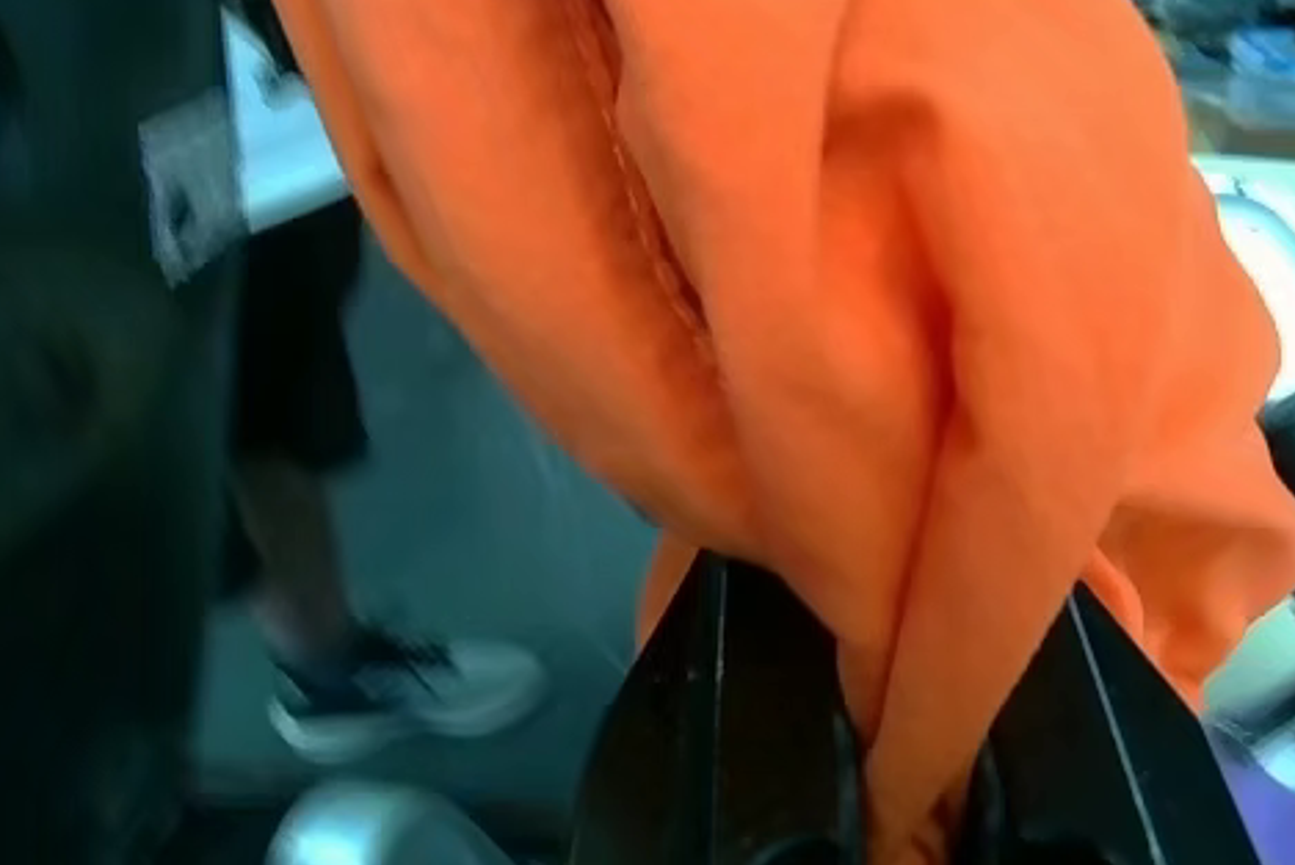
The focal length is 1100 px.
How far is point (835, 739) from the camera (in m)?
0.06
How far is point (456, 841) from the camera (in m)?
0.39
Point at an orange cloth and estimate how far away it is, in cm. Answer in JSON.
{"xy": [733, 89], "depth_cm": 6.1}
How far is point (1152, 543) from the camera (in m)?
0.10
